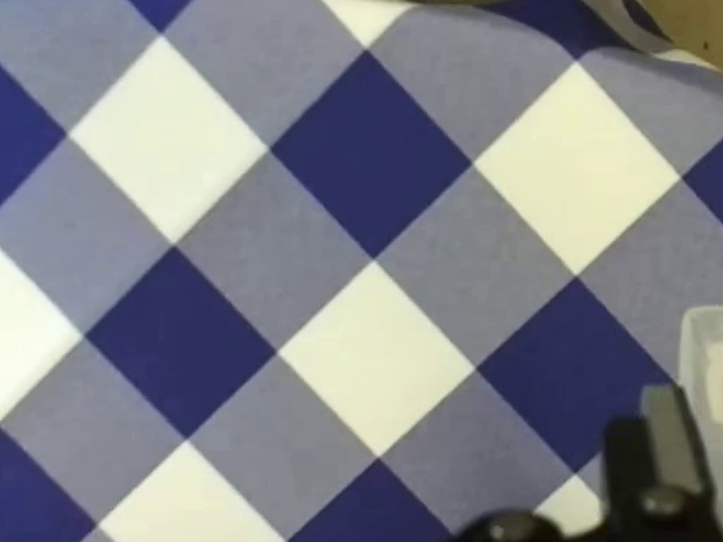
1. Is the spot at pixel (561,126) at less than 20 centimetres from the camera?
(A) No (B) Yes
(A)
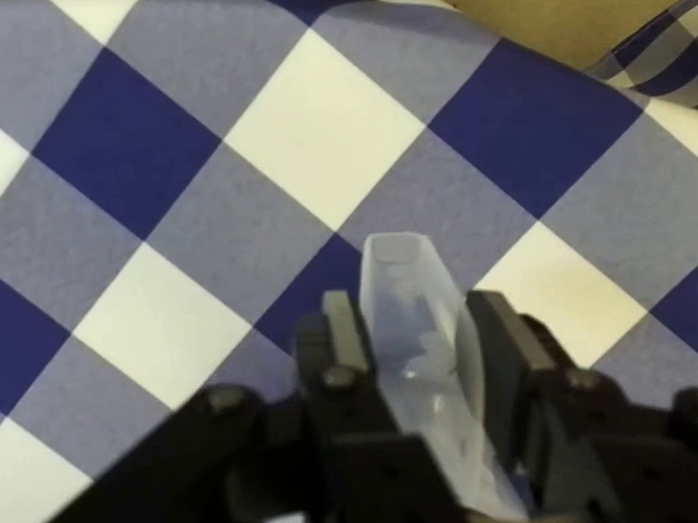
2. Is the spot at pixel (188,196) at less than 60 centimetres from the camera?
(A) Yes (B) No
(A)
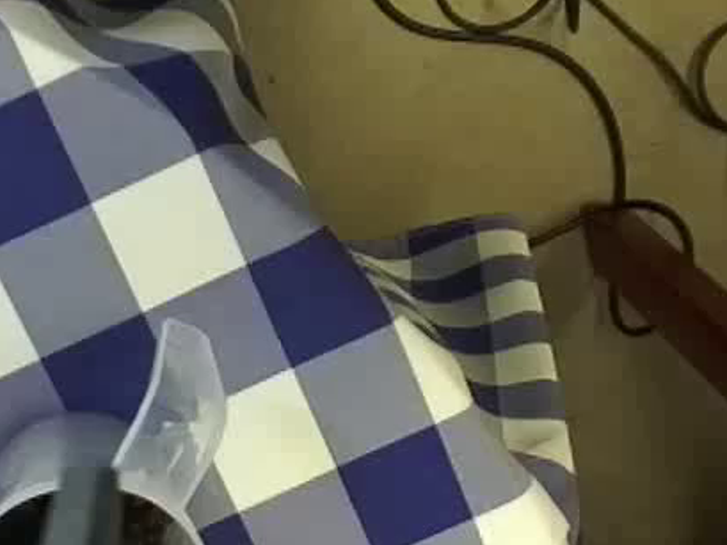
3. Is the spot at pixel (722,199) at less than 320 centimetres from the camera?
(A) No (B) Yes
(B)
